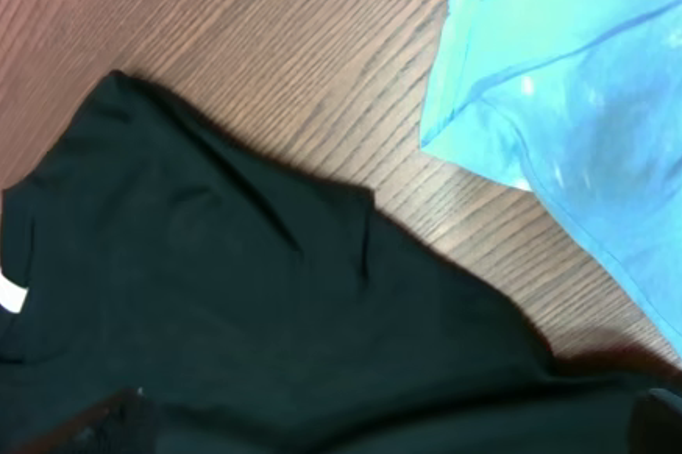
Q: how much to nudge the hand left or right for the black cloth @ [339, 365]
A: Left 41 mm.
Q: Report the distance the black cloth @ [339, 365] lies ahead of the fingertips along the gripper's heading.
A: 235 mm.
